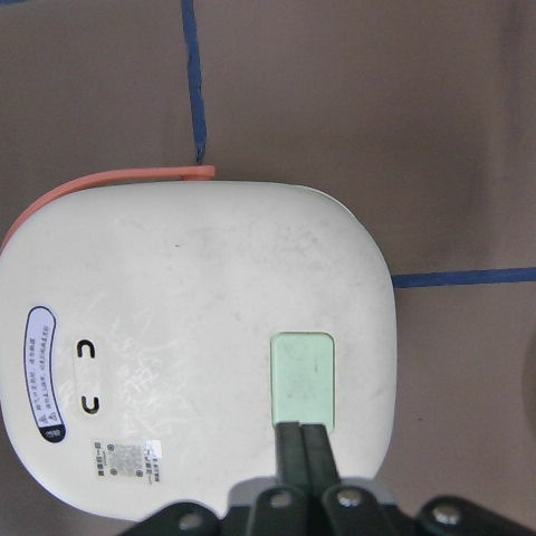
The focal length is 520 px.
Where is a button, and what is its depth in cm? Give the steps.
Position in the image: (303, 379)
Edge pixels: (271, 381), (334, 381)
Size in pixels = 334 - 271 = 63 px
Physical size ≈ 2.6 cm
Depth = focal length · physical size / size in pixels = 520 · 2.6 / 63 = 21.5 cm
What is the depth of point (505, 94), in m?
0.353
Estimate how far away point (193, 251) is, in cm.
21.3
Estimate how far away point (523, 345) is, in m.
0.380
